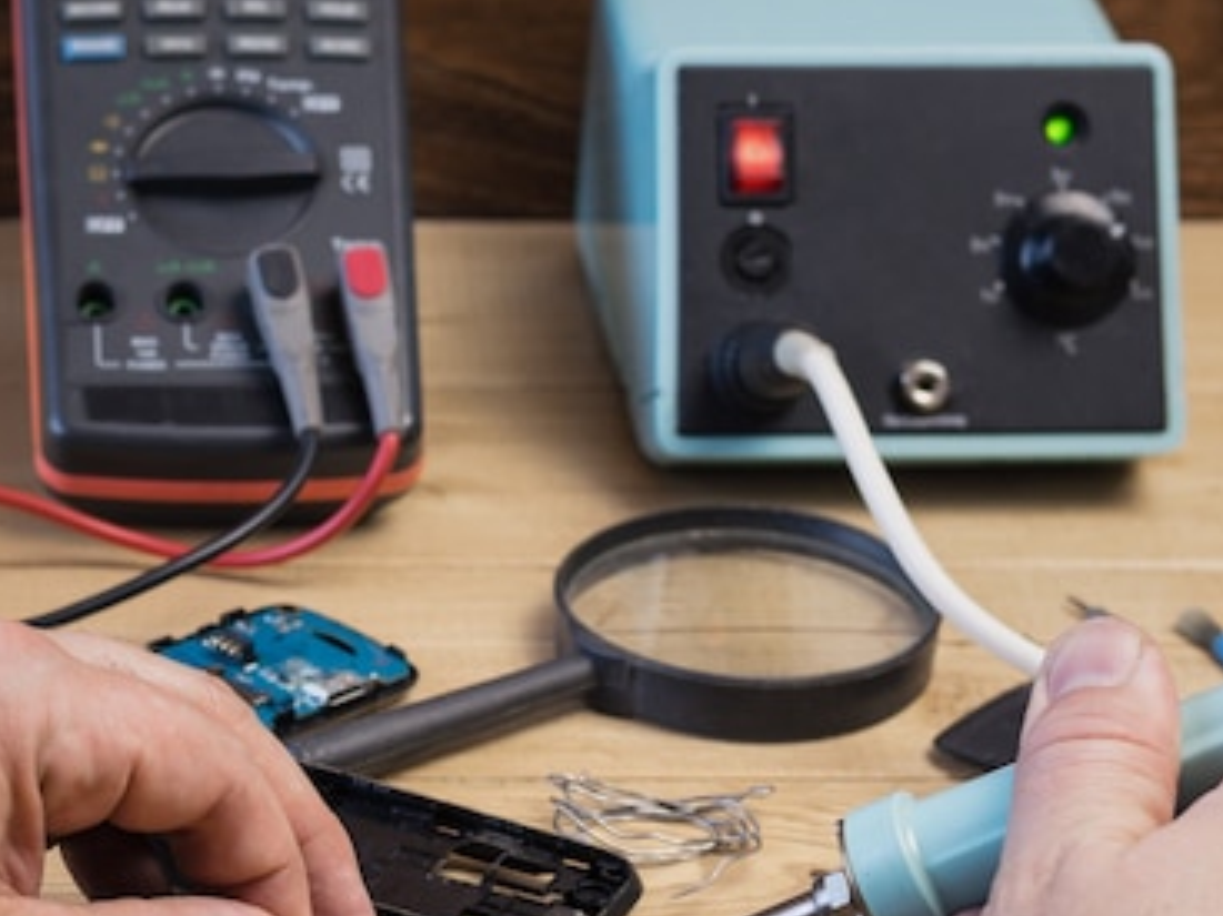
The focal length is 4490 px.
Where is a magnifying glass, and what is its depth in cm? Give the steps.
Pixel: (694, 641)
Endpoints: (294, 741), (921, 594)
Size in the image = √((921 − 294)² + (741 − 594)²) = 644 px
Physical size ≈ 14.5 cm
Distance = focal length × physical size / size in the image = 4490 × 14.5 / 644 = 101.1 cm
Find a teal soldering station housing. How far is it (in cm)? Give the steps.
Pixel: (878, 201)
Endpoints: (584, 108), (1178, 301)
Size in the image = √((1178 − 584)² + (301 − 108)²) = 625 px
Physical size ≈ 15.1 cm
Distance = focal length × physical size / size in the image = 4490 × 15.1 / 625 = 108.5 cm
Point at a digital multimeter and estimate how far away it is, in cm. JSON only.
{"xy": [204, 124], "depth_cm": 108.7}
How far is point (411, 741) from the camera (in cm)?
96.5
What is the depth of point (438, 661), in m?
1.008
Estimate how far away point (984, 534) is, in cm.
107.6
